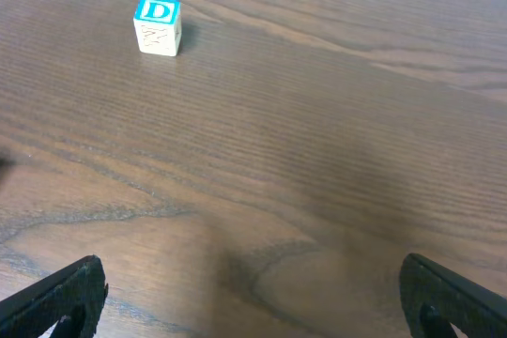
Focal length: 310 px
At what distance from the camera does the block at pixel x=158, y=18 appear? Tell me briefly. Around 8.8 inches.
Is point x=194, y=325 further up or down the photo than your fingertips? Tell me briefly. In the photo, point x=194, y=325 appears further down.
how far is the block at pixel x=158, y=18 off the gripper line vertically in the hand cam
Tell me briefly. 3.1 inches up.
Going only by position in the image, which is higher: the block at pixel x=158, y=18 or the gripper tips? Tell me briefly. In the image, the block at pixel x=158, y=18 appears higher than the gripper tips.
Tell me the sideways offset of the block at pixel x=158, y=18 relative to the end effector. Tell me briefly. My estimate is 2.6 inches to the left.
